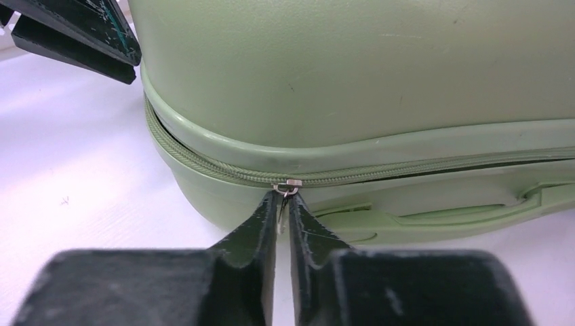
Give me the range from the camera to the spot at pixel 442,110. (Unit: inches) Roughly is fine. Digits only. 5
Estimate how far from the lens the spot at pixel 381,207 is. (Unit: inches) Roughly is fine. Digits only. 8
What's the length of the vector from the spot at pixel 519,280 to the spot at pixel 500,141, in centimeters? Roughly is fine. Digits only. 17
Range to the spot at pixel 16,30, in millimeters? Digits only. 210
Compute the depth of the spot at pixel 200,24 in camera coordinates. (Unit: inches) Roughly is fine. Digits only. 5
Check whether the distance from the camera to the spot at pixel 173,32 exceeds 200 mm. No
